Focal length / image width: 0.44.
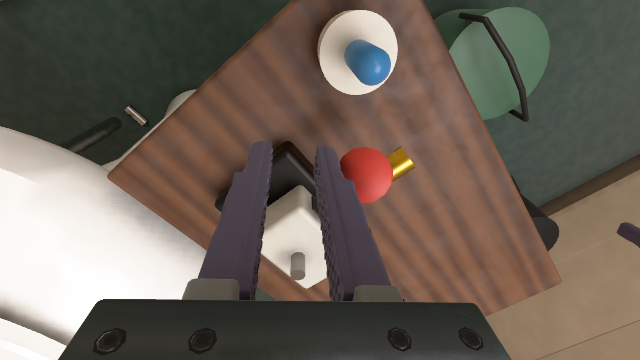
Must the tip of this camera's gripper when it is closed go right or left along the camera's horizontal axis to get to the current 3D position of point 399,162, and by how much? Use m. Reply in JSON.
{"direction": "right", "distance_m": 0.080}

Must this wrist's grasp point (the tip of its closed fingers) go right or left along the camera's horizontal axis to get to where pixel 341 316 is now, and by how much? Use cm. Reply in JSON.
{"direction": "right", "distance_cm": 2.0}

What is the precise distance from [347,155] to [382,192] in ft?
0.088

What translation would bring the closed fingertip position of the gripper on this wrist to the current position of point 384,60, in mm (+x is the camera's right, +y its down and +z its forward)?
(59, -69, 32)

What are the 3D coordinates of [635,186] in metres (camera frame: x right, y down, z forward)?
(1.410, 0.029, 1.302)

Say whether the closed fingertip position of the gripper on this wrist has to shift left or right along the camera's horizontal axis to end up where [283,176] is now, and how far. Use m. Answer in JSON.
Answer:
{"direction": "left", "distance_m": 0.026}

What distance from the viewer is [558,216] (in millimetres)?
1422

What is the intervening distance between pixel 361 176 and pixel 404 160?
10.6cm

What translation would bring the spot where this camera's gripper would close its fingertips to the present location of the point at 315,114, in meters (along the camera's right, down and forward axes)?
(0.010, -0.061, 0.160)

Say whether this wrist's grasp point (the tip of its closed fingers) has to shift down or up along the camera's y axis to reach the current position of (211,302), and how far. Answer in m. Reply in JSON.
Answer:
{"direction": "down", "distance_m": 0.038}

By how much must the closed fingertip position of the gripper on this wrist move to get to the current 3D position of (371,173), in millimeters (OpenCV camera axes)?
(41, 10, -21)

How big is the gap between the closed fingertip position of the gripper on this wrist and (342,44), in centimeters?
14.2

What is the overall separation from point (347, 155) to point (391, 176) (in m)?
0.025

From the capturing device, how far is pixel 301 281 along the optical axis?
33.9 cm

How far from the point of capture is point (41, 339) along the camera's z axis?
1.052 ft

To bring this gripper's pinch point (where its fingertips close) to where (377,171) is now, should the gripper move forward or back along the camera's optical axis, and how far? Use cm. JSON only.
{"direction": "back", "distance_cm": 2.0}

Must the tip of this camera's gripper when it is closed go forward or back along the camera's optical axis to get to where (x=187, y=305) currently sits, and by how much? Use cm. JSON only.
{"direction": "back", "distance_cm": 10.9}

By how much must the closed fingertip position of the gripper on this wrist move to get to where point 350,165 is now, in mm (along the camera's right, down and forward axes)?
(31, 5, -16)

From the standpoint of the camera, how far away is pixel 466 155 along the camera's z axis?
363mm

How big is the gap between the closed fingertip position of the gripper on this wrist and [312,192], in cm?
17.3
